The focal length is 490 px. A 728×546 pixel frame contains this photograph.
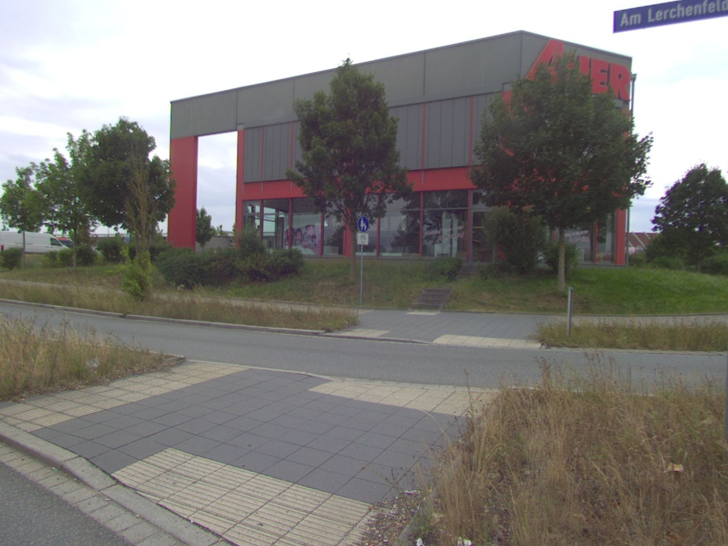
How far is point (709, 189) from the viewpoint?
4071 centimetres

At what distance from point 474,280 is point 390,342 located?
10692 mm

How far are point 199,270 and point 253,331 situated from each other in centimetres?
1125

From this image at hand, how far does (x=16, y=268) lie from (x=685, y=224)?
51.2 meters

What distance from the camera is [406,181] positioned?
19.7 metres

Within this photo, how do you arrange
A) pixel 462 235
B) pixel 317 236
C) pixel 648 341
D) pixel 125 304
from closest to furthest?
pixel 648 341 < pixel 125 304 < pixel 462 235 < pixel 317 236

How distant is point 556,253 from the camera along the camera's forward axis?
67.5 feet

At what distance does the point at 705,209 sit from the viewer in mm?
42046

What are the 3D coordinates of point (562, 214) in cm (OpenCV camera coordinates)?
(669, -195, 1738)

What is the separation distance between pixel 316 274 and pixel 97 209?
11.8m

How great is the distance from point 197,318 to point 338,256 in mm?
15447

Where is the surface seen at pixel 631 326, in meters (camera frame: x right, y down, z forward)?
(6.29, 1.23, 12.32)

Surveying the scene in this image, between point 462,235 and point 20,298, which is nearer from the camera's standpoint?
point 20,298

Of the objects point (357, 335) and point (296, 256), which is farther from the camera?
point (296, 256)

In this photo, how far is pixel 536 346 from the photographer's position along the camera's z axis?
10115 mm

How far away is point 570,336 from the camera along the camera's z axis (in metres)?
10.8

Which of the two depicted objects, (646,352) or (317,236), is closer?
(646,352)

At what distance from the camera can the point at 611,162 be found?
15495mm

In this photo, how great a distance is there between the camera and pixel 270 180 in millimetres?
29879

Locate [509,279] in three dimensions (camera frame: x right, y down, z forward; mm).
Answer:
(5802, 260, 20495)

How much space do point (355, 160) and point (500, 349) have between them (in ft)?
41.9

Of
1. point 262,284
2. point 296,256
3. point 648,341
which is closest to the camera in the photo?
point 648,341

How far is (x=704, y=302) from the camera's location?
18.0m
